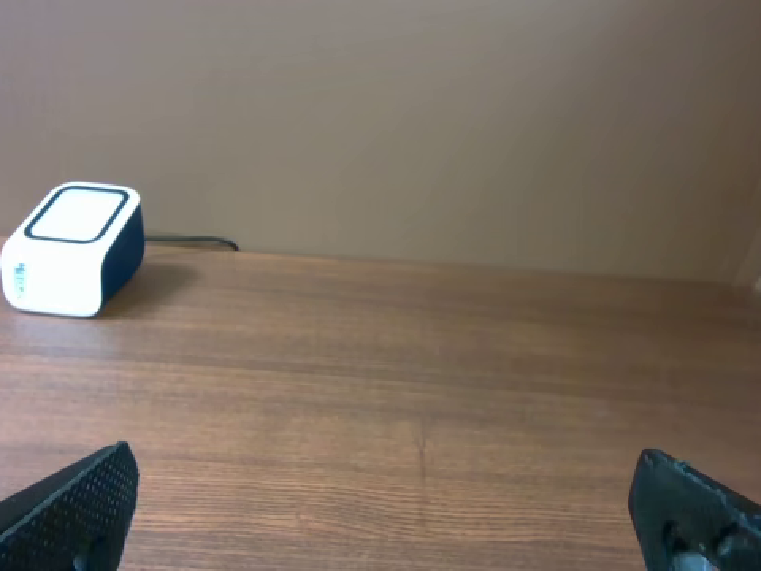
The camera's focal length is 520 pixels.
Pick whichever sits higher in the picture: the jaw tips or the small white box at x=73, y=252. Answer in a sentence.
In the picture, the small white box at x=73, y=252 appears higher than the jaw tips.

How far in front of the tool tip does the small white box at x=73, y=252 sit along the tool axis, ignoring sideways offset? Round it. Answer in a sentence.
In the pointing direction, the distance still to close between the jaws and the small white box is 13 inches.

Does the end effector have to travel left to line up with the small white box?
yes

